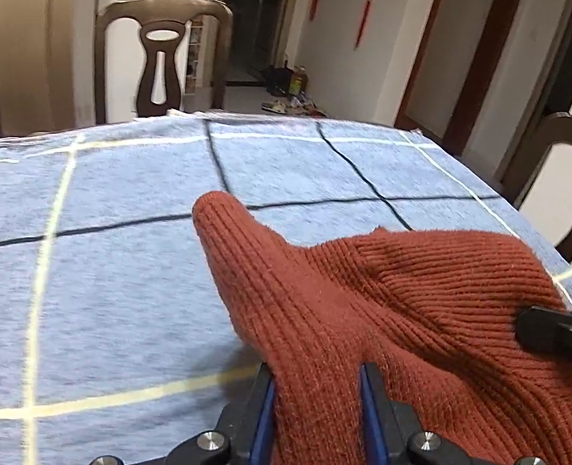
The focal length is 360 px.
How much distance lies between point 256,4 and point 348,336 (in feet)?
13.717

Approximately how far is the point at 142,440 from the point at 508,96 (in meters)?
3.101

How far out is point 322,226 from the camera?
1.043ft

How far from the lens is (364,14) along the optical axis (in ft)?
7.345

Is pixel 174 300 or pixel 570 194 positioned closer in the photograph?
pixel 174 300

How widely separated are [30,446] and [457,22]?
331.1 cm

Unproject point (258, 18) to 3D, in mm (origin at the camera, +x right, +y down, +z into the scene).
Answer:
(-338, -2356, 3432)

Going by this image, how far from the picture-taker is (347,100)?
2.562 meters

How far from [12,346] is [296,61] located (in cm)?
350.8

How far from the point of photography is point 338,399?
10.3 centimetres

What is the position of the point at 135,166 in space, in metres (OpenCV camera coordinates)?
(-0.161, -0.074, 0.357)

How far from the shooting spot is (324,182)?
1.260ft

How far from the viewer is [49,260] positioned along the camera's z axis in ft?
0.772

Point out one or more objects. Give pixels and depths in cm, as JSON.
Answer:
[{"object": "blue cloth", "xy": [31, 251], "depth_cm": 23.8}, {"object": "rust-red knit sweater", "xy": [379, 297], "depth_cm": 16.4}]

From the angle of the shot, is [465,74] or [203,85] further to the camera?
[203,85]

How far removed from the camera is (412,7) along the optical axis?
1859 mm

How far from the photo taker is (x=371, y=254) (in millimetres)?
178

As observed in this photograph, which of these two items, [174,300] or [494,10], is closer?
[174,300]
